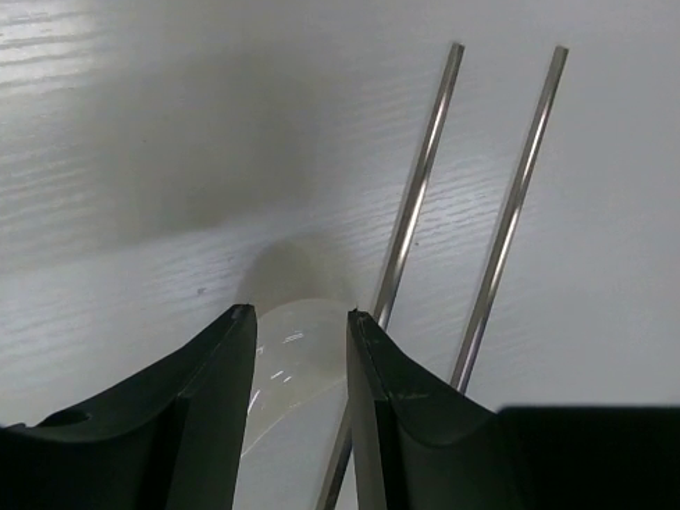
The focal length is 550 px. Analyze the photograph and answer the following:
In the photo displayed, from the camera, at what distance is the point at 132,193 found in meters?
0.16

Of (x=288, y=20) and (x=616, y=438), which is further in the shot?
(x=288, y=20)

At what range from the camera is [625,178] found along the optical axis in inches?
8.65

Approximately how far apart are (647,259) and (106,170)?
0.725 ft

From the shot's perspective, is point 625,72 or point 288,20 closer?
point 288,20

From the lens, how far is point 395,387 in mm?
90

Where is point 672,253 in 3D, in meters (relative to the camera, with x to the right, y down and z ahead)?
(0.147, -0.001, 0.246)

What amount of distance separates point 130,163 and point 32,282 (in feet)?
0.16

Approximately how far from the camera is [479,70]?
0.18 meters

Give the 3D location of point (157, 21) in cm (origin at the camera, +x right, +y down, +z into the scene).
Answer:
(-4.9, -6.3, 14.4)

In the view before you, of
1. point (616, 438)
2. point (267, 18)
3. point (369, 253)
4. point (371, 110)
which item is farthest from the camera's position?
point (369, 253)

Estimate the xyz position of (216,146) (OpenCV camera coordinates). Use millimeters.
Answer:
(-37, -33, 163)

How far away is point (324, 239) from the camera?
0.19m

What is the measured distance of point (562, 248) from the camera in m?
0.22

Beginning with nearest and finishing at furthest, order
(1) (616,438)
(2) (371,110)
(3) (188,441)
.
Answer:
1. (1) (616,438)
2. (3) (188,441)
3. (2) (371,110)

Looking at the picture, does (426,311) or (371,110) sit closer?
(371,110)

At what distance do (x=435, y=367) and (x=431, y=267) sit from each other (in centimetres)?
4.7

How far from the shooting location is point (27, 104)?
142mm

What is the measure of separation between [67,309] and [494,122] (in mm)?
154

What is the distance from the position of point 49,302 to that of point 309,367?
3.67 inches

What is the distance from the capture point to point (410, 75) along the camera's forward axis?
174 mm

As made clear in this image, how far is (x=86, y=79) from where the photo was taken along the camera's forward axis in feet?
0.47

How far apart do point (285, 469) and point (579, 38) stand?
0.642 feet
